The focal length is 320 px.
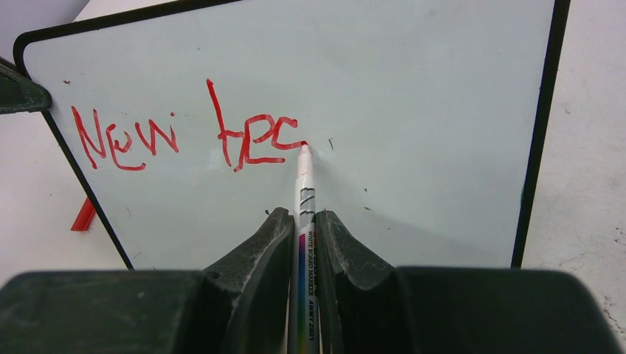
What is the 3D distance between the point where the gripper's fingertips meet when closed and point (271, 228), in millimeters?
39

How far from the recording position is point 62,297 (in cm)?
3.0

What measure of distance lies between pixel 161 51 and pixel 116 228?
0.156m

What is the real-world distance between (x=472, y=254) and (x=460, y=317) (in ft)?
0.665

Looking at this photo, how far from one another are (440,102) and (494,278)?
0.150m

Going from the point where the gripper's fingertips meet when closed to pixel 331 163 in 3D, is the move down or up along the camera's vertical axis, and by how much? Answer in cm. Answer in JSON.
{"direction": "up", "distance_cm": 2.6}

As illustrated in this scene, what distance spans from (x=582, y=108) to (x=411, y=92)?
8.58 inches

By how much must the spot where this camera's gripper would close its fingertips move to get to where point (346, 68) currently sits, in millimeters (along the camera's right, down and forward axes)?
(22, -74, 15)

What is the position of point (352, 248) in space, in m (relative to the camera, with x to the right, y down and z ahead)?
(0.012, 0.021, 0.094)

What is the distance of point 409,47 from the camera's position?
15.5 cm

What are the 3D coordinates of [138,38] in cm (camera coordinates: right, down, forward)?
(-9.6, -7.7, 17.7)

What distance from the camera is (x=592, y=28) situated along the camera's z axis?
0.991ft

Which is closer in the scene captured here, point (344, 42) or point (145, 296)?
point (145, 296)

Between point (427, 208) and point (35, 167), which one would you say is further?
point (35, 167)

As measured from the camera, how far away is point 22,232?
37.8cm

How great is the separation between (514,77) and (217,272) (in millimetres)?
160

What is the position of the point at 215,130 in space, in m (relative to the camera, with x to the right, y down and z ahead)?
(-0.058, -0.028, 0.196)

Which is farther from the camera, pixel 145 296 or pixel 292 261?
pixel 292 261

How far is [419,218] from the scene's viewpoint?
20.0 cm

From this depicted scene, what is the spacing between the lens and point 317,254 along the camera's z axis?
0.392 feet

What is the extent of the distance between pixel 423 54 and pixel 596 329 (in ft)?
0.489

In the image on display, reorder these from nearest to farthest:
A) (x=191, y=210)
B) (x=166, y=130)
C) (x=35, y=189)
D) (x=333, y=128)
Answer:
(x=333, y=128) → (x=166, y=130) → (x=191, y=210) → (x=35, y=189)

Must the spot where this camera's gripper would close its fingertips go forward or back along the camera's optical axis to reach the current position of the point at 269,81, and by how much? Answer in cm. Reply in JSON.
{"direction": "forward", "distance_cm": 2.6}

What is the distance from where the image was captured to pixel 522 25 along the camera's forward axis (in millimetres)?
142

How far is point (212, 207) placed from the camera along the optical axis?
0.226 m

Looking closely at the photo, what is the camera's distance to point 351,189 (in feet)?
0.652

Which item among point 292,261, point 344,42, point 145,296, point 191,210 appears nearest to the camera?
point 145,296
